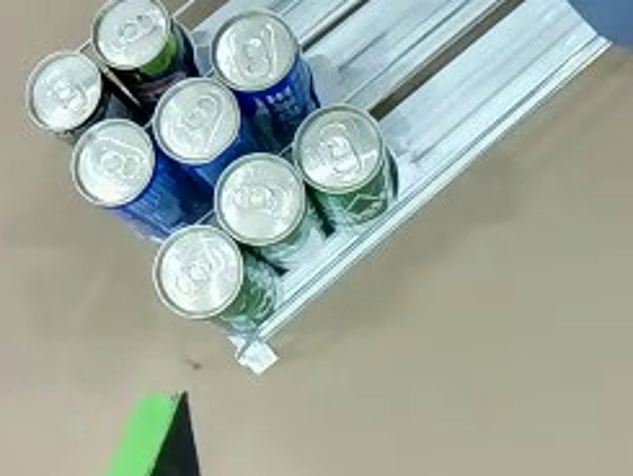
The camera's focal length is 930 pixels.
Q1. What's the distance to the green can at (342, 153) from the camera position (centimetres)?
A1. 51.6 cm or so.

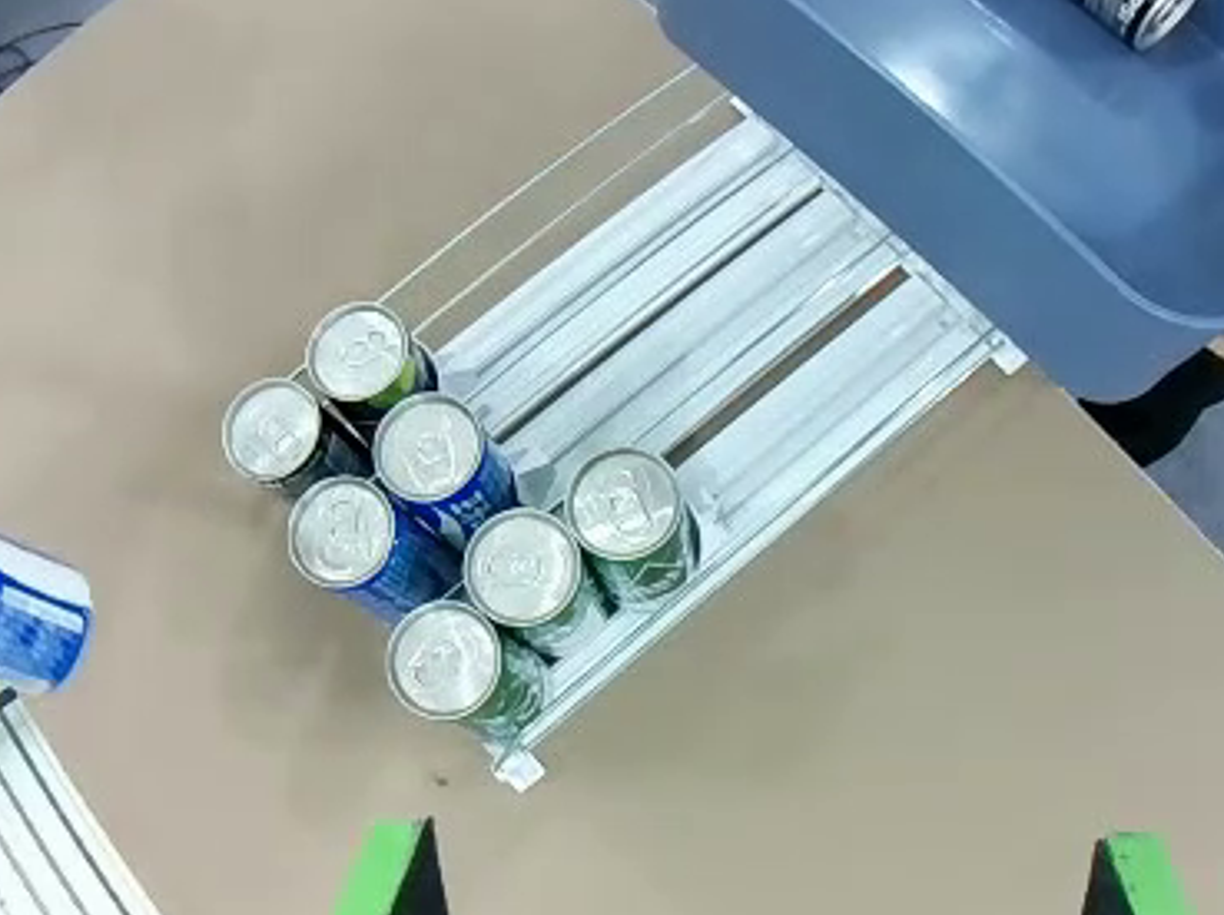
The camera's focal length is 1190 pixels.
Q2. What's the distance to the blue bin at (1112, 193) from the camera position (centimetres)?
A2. 46.4 cm or so.

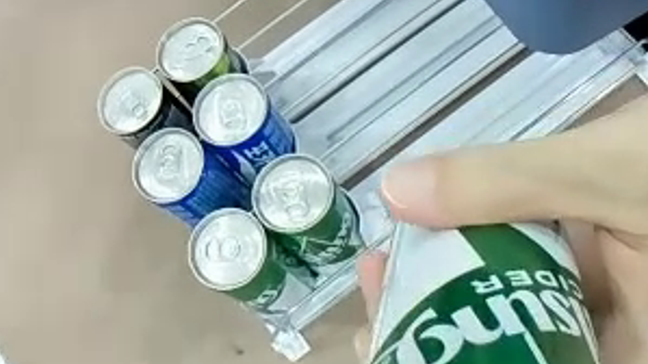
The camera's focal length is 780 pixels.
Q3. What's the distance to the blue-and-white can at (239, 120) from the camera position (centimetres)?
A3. 49.6 cm or so.

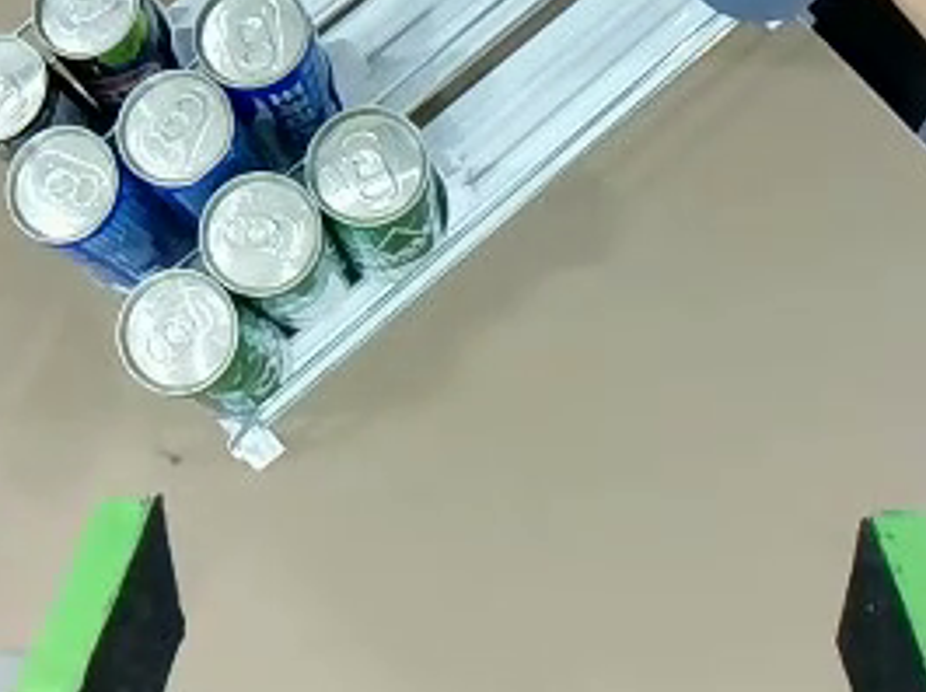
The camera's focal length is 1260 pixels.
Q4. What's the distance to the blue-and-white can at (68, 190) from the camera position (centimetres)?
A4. 51.4 cm or so.

